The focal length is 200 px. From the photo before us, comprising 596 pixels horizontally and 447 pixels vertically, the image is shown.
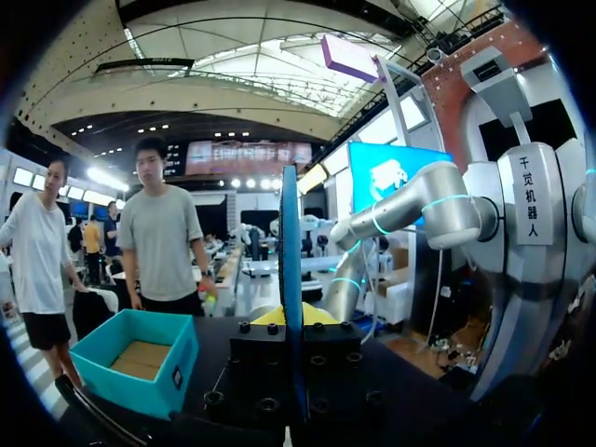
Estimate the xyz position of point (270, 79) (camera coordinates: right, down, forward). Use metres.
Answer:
(-0.786, -4.530, 4.721)

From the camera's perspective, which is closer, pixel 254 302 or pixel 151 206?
pixel 151 206

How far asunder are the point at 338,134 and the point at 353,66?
15.087 ft

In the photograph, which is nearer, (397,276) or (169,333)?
(169,333)

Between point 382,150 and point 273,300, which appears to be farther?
point 273,300

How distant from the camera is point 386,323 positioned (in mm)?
1790

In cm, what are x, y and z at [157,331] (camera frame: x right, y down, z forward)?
(-50.6, 37.9, 51.3)

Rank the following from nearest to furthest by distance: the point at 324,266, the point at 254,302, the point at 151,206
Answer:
the point at 151,206 < the point at 324,266 < the point at 254,302

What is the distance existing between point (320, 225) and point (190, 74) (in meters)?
6.348

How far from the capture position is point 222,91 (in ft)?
15.519

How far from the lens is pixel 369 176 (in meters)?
1.337

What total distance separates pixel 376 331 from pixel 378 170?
159.9 centimetres

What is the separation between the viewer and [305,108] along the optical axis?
17.826ft

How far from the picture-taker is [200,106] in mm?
4600

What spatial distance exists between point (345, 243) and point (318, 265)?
184.9 centimetres

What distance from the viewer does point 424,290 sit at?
1.592m

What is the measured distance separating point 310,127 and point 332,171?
2.036m

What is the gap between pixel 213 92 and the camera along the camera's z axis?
465.4 centimetres

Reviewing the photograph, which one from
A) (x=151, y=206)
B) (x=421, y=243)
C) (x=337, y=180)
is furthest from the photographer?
(x=337, y=180)

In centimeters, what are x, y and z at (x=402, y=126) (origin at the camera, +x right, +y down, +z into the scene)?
(110.5, -106.0, 163.0)

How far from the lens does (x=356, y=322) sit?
191.0cm

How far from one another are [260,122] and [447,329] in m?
6.486

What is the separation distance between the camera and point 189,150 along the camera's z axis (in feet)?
18.961
